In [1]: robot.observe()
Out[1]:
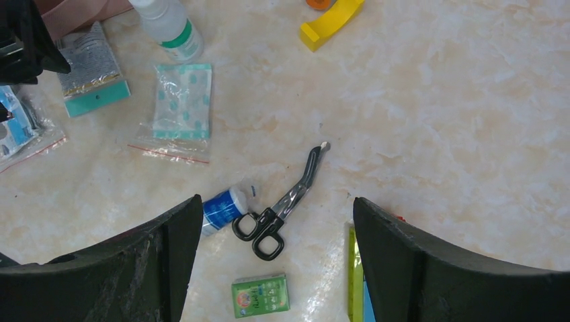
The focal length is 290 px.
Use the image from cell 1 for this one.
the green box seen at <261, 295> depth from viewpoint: 12.0 inches
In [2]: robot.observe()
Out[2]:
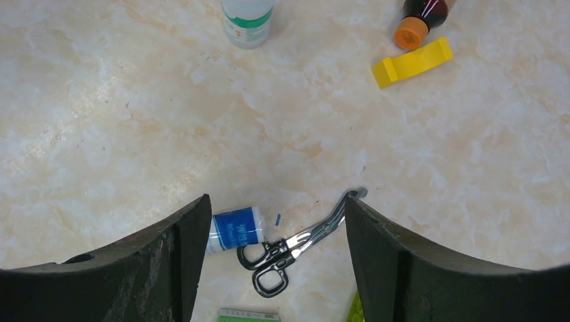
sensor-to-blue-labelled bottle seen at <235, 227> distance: 9.9 inches
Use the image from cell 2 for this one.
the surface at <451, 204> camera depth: 12.4 inches
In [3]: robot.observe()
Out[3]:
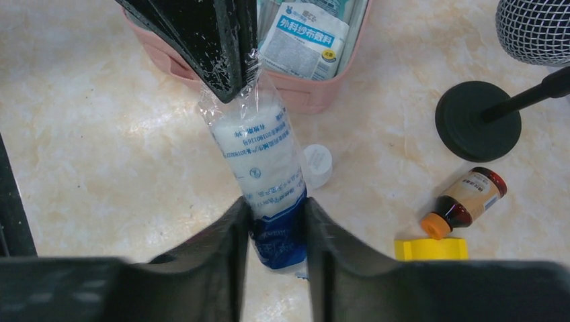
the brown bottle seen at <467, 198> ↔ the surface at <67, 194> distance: 18.2 inches
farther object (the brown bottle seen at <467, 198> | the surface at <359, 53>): the surface at <359, 53>
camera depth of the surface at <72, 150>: 13.8 inches
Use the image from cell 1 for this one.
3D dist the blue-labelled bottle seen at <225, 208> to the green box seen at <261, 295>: 3.9 inches
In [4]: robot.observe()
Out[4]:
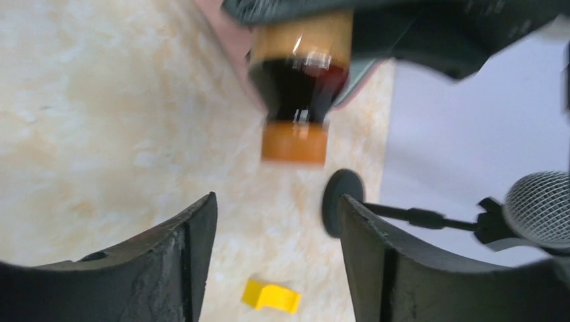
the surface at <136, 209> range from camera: 9.2 inches
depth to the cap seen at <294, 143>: 4.6 inches
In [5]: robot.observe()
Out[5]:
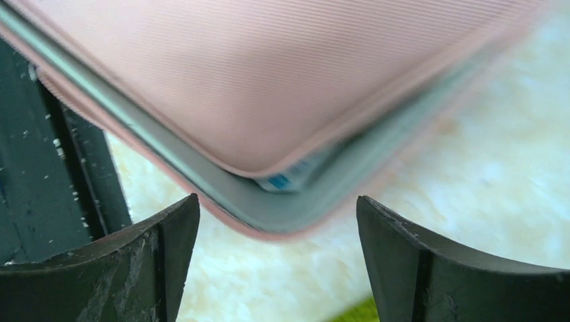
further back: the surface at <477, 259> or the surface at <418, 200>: the surface at <418, 200>
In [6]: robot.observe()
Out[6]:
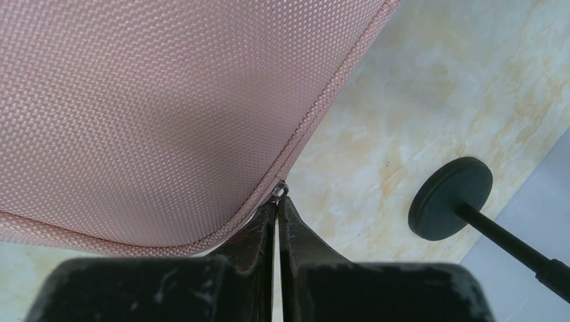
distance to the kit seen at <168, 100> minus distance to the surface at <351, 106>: -5.1 inches
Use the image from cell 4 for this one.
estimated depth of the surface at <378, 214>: 16.5 inches
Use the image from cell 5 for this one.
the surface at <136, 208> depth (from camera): 10.0 inches
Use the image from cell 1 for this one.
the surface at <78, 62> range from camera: 13.5 inches
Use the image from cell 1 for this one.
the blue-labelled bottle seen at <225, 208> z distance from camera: 11.7 inches
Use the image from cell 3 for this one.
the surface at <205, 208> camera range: 13.7 inches
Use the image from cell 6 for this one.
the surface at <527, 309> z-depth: 14.7 inches
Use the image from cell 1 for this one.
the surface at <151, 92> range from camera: 13.6 inches
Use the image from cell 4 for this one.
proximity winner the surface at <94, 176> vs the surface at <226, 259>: the surface at <94, 176>
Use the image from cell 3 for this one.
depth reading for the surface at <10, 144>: 13.6 inches
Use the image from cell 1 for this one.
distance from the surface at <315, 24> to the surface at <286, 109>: 3.9 inches
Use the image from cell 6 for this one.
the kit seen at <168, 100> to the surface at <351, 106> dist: 6.3 inches
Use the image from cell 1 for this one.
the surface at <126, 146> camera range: 13.4 inches
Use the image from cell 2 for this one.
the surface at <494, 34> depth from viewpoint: 13.1 inches
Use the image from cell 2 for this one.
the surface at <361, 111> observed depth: 12.0 inches
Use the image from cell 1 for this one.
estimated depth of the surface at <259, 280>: 12.1 inches
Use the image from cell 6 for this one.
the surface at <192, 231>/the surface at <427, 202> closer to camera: the surface at <192, 231>
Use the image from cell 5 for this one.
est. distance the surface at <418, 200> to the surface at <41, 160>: 12.7 inches
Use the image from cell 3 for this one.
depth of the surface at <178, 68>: 12.6 inches
